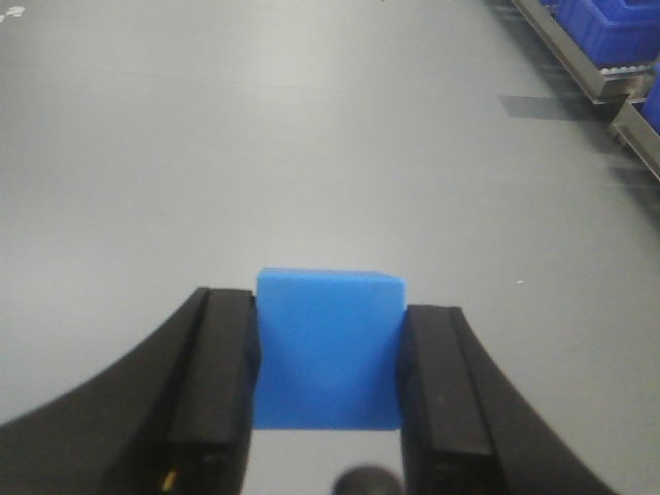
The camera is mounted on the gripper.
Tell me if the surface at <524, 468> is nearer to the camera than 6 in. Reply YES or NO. YES
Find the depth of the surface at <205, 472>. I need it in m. around 0.074 m
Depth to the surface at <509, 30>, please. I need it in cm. around 235.3 cm
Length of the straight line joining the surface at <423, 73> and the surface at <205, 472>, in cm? around 207.3 cm
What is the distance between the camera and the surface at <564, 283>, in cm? around 140.2 cm
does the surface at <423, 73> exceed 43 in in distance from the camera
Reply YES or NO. YES
